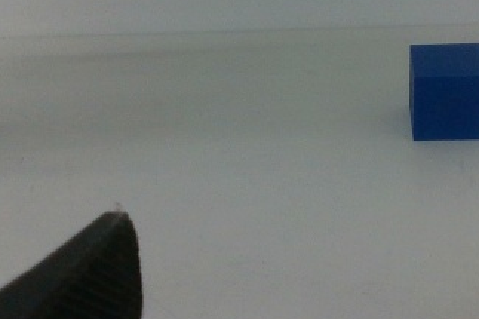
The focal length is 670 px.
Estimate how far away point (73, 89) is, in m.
0.563
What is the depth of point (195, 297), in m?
0.343
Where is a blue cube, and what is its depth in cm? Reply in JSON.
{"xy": [450, 71], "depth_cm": 43.4}
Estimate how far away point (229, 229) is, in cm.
39.0
